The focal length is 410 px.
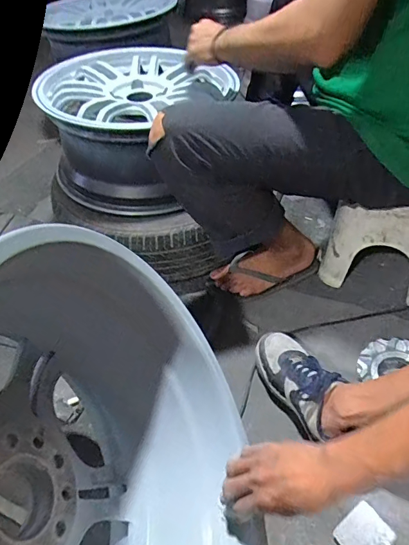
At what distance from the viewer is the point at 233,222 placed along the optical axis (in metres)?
0.71

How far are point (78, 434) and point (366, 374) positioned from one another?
1.625 ft

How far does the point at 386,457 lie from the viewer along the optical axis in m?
0.39

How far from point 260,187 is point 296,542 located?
0.53 m

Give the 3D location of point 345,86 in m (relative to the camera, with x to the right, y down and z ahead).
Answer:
(0.209, -0.277, 0.608)

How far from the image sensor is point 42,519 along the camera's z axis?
438 millimetres

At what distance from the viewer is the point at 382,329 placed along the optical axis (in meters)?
0.80

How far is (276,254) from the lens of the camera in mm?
857

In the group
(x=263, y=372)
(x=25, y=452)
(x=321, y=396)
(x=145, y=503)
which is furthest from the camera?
(x=263, y=372)

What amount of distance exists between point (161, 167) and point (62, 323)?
0.918 feet

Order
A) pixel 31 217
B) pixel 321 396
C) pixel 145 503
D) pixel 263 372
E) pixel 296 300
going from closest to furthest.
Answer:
pixel 145 503, pixel 321 396, pixel 263 372, pixel 296 300, pixel 31 217

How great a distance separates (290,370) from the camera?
0.68m

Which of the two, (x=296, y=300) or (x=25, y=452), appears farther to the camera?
(x=296, y=300)

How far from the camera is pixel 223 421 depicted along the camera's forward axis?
1.858ft

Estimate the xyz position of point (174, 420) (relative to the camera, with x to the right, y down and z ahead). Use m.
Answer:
(-0.042, 0.210, 0.578)

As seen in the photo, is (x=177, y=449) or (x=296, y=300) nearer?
(x=177, y=449)

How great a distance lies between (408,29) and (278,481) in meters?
0.64

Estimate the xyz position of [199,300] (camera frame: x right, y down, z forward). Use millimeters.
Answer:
(-11, 59, 859)

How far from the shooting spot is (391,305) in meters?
0.83

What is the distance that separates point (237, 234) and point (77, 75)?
0.53 metres

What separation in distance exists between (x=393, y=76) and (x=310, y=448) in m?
0.68

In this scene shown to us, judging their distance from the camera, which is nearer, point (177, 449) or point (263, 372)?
point (177, 449)

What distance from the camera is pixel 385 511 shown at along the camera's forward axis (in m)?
0.59
